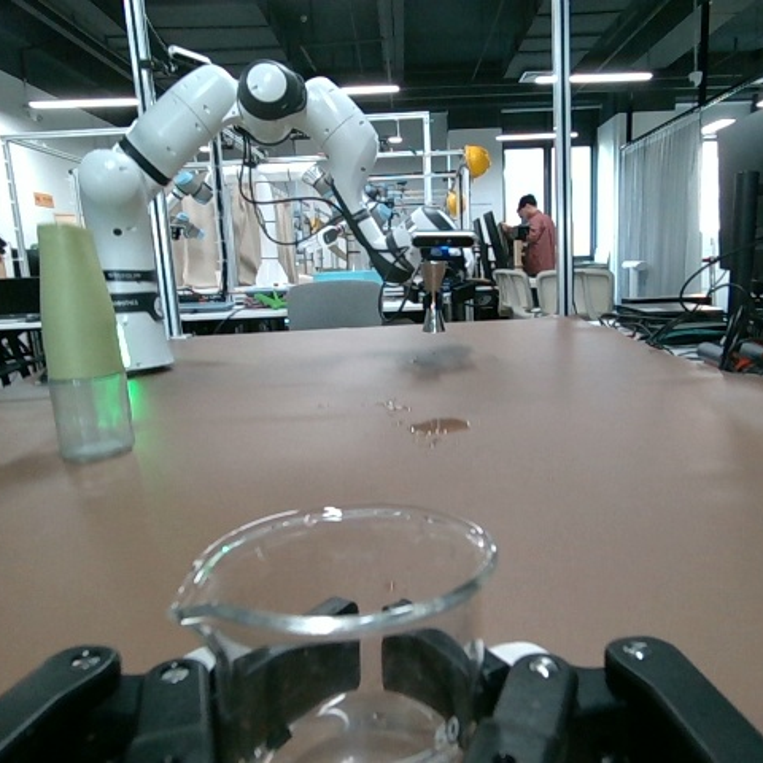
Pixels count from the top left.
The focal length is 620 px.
[INFO] the bottle tip-to-tip length: 23.2 centimetres
[INFO] the jigger at pixel (434, 271) or the bottle farther away: The jigger
[INFO] depth of the cup at pixel (313, 690): 10.4 centimetres
